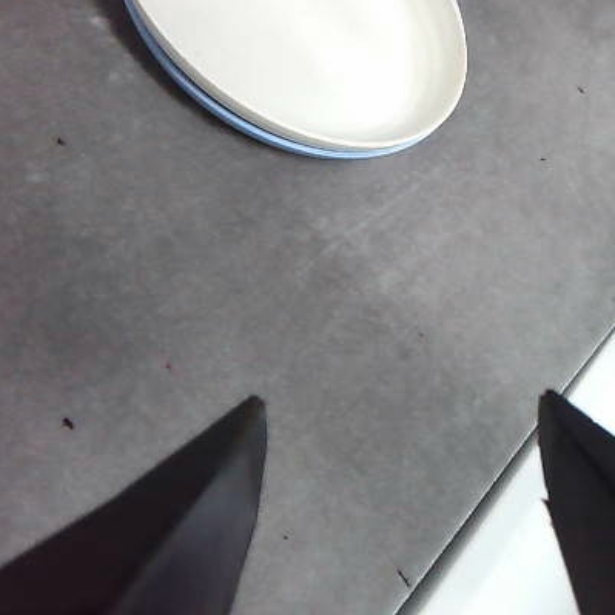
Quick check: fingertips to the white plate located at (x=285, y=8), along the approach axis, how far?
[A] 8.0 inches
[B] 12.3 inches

[B] 12.3 inches

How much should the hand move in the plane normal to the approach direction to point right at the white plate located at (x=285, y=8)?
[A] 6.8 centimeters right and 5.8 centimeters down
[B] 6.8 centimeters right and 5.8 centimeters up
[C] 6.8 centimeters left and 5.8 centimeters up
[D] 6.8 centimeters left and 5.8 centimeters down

[C] 6.8 centimeters left and 5.8 centimeters up

